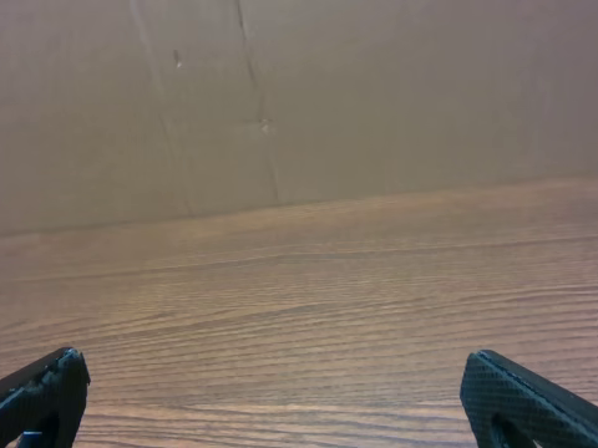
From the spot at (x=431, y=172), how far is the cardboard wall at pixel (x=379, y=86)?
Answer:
approx. 14.7 centimeters
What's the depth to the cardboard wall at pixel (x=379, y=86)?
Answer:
approx. 55.1 centimeters
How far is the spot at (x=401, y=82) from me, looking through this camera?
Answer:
approx. 54.6 centimeters
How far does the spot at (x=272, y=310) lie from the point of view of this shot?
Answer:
approx. 41.3 centimeters
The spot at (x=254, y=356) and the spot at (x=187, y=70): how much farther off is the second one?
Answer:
approx. 19.9 centimeters
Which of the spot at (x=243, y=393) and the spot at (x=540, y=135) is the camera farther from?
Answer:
the spot at (x=540, y=135)
